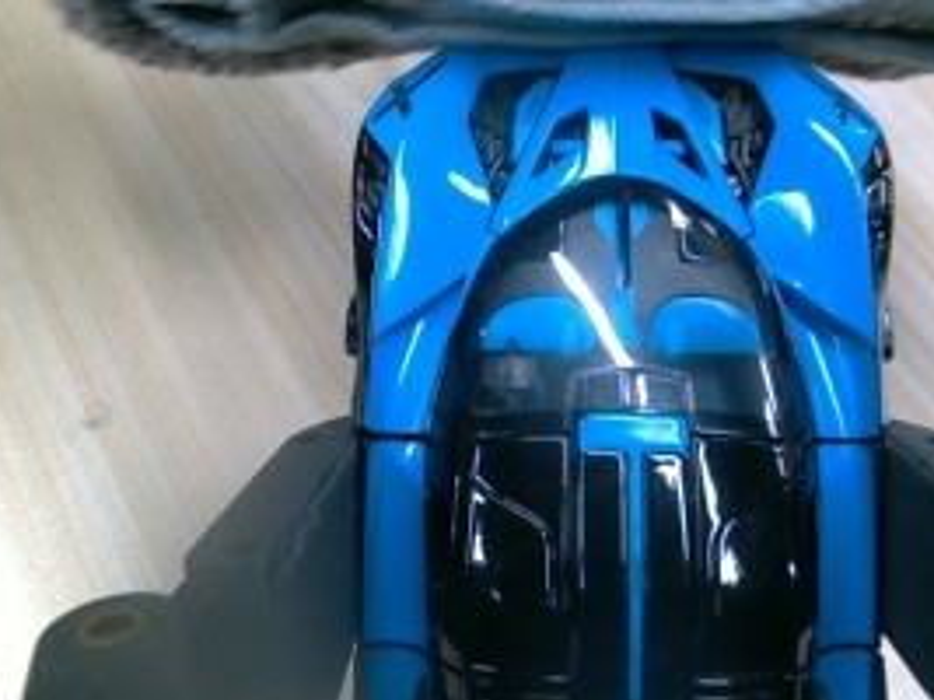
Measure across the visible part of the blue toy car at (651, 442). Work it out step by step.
Actual size ≈ 5.5 cm
Opposite edges: (362, 442), (876, 442)
Size in the image = 876 - 362 = 514 px
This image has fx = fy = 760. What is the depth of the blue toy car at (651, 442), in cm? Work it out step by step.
Distance from the camera = focal length * actual size / size in the image = 760 * 5.5 / 514 = 8.1 cm
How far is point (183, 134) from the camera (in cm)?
17.6
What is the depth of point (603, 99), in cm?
8.4
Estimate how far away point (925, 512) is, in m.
0.076
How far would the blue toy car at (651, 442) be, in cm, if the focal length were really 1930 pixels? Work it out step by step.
Distance from the camera = focal length * actual size / size in the image = 1930 * 5.5 / 514 = 20.7 cm
